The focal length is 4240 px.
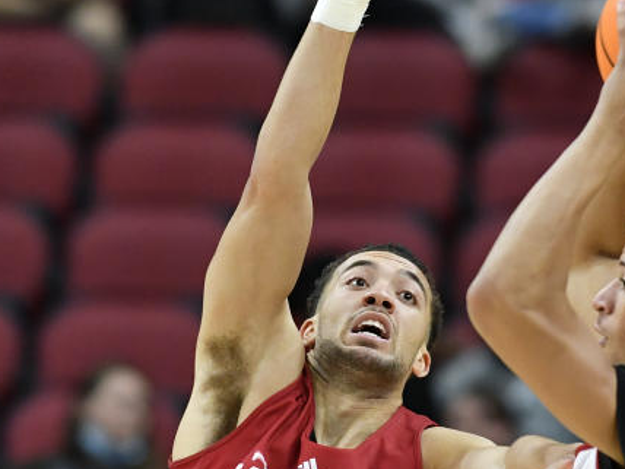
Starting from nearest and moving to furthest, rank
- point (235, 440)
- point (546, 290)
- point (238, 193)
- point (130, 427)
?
point (546, 290) < point (235, 440) < point (130, 427) < point (238, 193)

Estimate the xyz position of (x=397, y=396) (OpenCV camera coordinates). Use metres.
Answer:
(0.20, 0.38, 9.90)

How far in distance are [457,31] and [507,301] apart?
43.6 feet

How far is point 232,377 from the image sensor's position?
967 cm

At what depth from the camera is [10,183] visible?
19828mm

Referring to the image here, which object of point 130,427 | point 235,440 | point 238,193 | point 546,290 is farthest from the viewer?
point 238,193

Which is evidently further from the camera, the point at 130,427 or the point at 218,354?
the point at 130,427

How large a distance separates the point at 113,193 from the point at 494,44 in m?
2.05

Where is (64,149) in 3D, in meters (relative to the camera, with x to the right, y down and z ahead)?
(-1.15, -0.39, 19.84)

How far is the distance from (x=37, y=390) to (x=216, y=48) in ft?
8.45

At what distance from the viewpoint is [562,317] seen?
7590 mm

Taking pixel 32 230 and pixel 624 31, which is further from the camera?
pixel 32 230

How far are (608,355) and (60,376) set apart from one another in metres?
9.90

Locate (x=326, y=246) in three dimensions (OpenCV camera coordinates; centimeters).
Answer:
(6, 5, 1809)

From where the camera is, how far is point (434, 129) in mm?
19731

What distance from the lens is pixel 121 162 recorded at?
1965cm

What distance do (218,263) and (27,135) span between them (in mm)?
10373

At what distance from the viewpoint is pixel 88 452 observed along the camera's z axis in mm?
16581

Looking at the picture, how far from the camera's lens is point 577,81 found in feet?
65.4

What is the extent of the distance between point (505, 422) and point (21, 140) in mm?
4300

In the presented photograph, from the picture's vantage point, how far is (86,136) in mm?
20679

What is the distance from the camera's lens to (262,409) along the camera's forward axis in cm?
956

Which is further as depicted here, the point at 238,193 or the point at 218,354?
the point at 238,193
